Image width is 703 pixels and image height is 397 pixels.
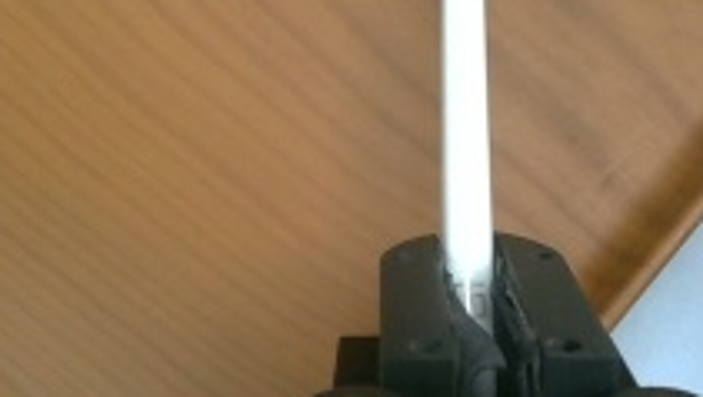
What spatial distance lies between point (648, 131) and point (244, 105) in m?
0.075

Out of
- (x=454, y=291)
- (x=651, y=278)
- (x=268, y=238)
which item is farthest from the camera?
(x=268, y=238)

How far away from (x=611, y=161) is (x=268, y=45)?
68mm

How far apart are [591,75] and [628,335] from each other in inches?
1.90

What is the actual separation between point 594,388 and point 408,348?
0.020 meters

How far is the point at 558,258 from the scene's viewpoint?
0.093 m

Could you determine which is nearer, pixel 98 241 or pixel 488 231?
pixel 488 231

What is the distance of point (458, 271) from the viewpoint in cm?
9.4

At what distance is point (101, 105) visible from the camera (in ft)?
0.477

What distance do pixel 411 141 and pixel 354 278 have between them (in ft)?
0.090

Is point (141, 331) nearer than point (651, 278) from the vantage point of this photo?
No

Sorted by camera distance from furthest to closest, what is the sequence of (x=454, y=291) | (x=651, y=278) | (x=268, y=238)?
(x=268, y=238)
(x=651, y=278)
(x=454, y=291)

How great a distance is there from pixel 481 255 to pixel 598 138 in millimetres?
50

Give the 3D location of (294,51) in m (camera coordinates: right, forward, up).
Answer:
(-0.010, 0.142, 0.028)

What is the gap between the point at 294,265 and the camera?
0.442 ft

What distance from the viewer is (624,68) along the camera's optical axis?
13.3cm

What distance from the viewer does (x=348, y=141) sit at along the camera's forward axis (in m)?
0.137

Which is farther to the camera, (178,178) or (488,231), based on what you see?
(178,178)

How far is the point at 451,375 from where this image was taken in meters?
0.075

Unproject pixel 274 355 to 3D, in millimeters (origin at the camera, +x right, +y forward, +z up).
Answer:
(-14, 132, -29)

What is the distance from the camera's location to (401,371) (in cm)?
7.5

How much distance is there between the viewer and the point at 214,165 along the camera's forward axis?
14.0 cm

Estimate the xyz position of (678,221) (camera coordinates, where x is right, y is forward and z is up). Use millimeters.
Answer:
(55, 118, -4)
